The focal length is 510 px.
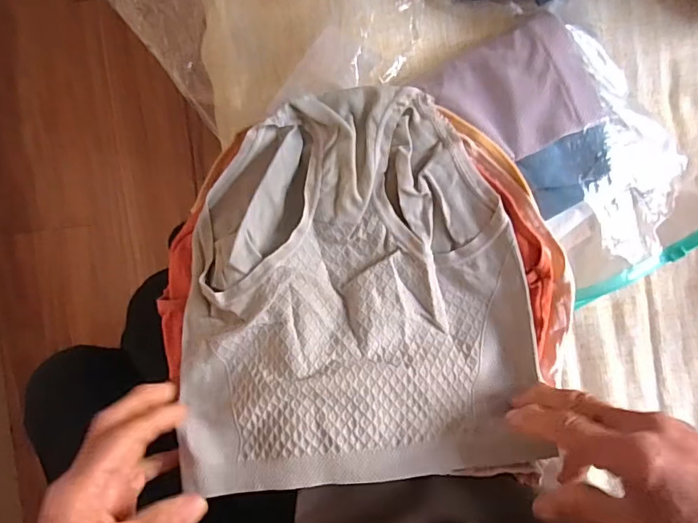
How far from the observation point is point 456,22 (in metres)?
0.433

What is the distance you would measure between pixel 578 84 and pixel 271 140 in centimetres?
23.1

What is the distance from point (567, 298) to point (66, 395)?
624mm

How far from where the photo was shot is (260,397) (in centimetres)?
36.0

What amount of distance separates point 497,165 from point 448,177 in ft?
0.121

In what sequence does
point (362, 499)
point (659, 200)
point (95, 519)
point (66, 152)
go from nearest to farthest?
point (95, 519) → point (362, 499) → point (659, 200) → point (66, 152)

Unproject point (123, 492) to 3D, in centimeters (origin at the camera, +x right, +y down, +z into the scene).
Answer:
(-15.5, 15.8, 35.1)

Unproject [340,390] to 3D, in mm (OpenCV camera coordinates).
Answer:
(-6, 90, 356)

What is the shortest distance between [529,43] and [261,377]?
0.318 m

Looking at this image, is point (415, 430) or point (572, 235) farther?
point (572, 235)

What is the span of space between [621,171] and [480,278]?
136 mm

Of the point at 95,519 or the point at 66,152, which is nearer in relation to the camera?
the point at 95,519

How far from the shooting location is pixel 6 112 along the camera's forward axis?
3.139 feet

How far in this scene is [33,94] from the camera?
3.127 feet

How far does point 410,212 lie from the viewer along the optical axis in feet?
1.235

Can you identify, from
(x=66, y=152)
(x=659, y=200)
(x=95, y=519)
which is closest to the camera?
(x=95, y=519)

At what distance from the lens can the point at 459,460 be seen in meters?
0.359

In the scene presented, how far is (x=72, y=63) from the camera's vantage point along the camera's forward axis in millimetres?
938

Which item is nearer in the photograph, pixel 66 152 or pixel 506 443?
pixel 506 443

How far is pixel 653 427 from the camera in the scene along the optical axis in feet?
0.969

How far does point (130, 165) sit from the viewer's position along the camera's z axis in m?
0.960

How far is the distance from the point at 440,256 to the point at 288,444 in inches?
7.01

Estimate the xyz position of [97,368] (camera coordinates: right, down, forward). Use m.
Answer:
(-0.348, 0.148, 0.710)
